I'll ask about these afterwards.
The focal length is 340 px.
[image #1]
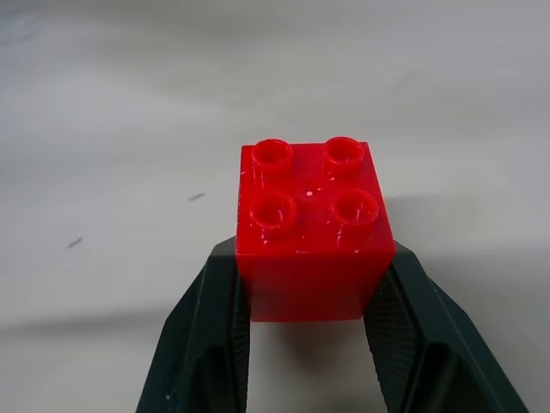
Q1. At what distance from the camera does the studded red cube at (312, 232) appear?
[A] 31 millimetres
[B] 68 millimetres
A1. B

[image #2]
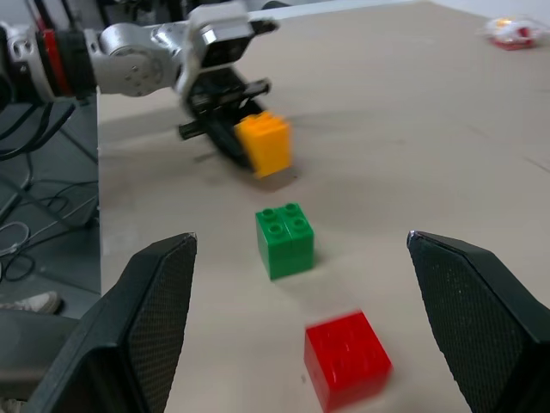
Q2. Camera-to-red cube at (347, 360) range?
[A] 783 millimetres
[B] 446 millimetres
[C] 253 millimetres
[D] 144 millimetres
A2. D

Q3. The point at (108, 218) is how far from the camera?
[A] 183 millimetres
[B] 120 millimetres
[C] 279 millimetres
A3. C

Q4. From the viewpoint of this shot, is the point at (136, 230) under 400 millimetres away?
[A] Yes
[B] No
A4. A

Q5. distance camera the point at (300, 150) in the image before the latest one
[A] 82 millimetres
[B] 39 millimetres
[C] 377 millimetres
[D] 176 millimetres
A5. A

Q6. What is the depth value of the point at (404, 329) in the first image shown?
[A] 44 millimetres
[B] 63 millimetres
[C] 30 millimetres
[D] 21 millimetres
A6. B

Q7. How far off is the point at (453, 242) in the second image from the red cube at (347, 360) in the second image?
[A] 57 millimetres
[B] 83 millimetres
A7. B

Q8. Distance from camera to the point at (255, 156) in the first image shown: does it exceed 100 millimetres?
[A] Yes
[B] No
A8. B

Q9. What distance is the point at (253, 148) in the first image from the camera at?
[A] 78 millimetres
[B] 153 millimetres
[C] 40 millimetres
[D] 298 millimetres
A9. A

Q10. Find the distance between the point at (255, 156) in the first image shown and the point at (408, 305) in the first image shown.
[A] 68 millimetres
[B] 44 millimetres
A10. B

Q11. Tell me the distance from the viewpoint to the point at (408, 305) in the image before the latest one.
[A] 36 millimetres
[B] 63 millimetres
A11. B

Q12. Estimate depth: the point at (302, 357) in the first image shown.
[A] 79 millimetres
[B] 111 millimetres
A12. A

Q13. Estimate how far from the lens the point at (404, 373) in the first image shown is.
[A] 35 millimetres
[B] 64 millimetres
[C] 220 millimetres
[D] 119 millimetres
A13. B

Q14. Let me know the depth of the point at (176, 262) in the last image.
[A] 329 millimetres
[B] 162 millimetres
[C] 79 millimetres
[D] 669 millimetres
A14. C

